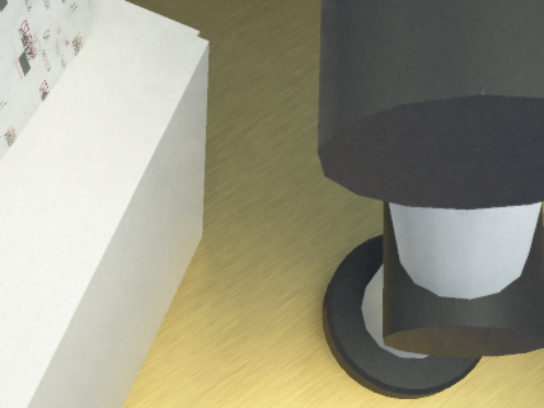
From the camera's point of view, how much farther is point [340, 326] than point [397, 214]? 28.1 cm
Straight-line distance, point [176, 61] to point [476, 182]? 20.1 cm
camera to point [371, 370] distance pls 76.7 cm
What is the range offset of point [176, 61] behind point [476, 182]? 14.8 cm
